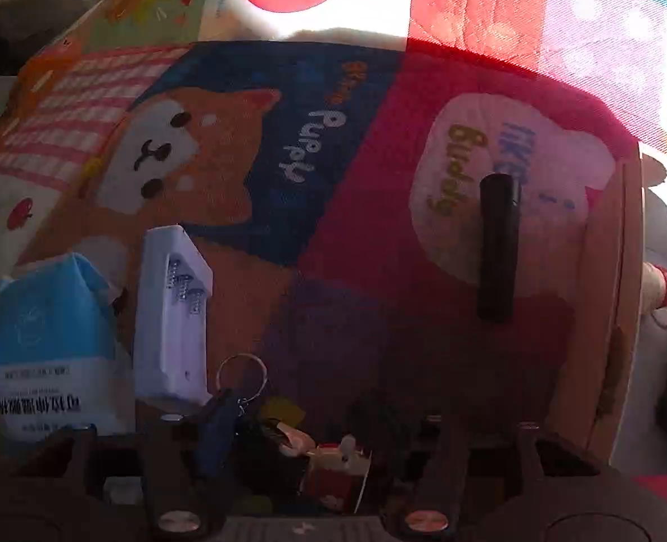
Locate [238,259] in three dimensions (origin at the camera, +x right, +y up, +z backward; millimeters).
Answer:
(-49, 6, -216)

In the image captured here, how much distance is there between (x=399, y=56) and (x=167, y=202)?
0.634 feet

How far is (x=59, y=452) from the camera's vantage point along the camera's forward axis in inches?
2.70

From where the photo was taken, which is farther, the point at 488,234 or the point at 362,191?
the point at 362,191

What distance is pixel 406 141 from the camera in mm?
244

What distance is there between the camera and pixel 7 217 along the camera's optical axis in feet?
0.859

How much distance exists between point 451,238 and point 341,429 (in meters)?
0.109

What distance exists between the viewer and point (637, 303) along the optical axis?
0.115 metres

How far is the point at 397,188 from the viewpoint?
22.8 cm

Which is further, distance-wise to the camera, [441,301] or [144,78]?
[144,78]

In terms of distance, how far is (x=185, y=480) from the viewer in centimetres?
6.3

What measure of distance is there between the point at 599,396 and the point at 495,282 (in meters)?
0.076

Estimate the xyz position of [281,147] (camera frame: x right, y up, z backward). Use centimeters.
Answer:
(-3.1, 7.7, -25.1)

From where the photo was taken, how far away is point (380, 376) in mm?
180

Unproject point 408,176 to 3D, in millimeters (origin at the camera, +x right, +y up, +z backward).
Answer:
(43, 54, -231)

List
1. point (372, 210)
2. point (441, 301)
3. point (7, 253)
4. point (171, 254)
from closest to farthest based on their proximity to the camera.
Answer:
point (171, 254)
point (441, 301)
point (372, 210)
point (7, 253)

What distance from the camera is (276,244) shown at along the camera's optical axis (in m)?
0.218

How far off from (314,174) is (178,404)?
0.147 metres

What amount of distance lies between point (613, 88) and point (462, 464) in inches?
11.17

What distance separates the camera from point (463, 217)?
215 millimetres

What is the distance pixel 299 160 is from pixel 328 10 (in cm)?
15.0

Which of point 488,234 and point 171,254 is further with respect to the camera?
point 488,234

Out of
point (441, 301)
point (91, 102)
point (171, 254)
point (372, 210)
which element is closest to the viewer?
point (171, 254)
